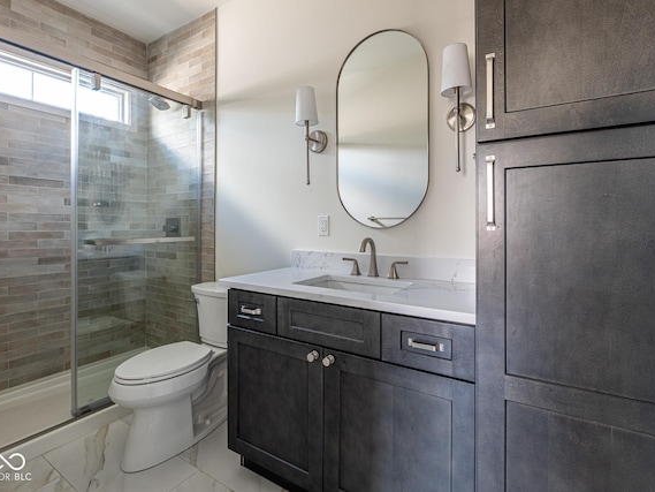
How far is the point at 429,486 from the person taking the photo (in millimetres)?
1056

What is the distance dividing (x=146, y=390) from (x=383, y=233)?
135cm

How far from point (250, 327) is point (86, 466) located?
110cm

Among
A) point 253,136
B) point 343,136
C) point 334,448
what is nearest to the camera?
point 334,448

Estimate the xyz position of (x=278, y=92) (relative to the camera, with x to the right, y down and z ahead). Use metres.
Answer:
(-0.31, -0.95, 2.13)

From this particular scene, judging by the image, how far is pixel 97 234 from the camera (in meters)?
2.16

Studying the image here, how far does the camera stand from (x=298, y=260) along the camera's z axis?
2027 millimetres

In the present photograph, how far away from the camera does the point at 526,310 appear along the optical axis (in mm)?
891

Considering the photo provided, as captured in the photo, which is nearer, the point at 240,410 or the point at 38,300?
the point at 240,410

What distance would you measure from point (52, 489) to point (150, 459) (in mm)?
378

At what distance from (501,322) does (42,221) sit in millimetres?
2828

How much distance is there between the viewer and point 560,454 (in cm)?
85

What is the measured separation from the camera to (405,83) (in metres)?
1.67

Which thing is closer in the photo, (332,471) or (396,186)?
(332,471)

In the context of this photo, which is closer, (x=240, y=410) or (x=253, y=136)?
(x=240, y=410)

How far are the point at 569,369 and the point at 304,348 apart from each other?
850 mm

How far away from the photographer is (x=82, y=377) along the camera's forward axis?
6.84ft

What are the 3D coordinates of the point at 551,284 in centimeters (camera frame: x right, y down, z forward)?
(58, 10, 86)

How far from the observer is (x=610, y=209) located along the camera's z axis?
0.80m

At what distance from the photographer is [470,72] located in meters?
1.45

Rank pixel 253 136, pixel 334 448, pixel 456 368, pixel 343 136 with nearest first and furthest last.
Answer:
pixel 456 368 → pixel 334 448 → pixel 343 136 → pixel 253 136

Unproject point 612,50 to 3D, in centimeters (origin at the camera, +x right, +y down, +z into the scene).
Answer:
(67, -46, 78)

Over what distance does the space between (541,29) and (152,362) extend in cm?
203
